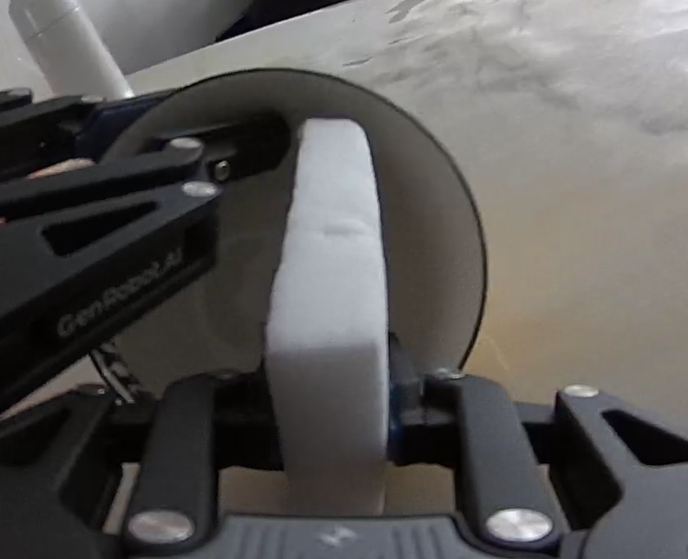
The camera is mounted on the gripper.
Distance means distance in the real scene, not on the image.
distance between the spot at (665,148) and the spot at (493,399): 0.18 m.
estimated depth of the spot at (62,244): 0.10 m.
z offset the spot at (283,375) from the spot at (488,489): 0.02 m.
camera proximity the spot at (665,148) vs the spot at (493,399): The spot at (493,399).
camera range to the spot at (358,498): 0.10 m.
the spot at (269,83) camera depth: 0.17 m.
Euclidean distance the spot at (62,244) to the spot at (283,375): 0.05 m.
